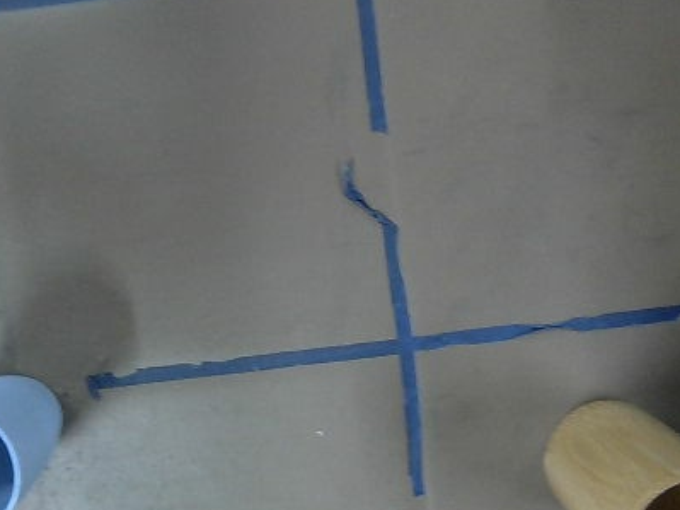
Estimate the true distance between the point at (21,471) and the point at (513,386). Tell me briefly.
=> 30.0 centimetres
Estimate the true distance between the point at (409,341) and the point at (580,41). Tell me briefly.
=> 21.0 centimetres
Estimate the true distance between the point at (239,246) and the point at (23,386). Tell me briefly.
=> 15.8 centimetres
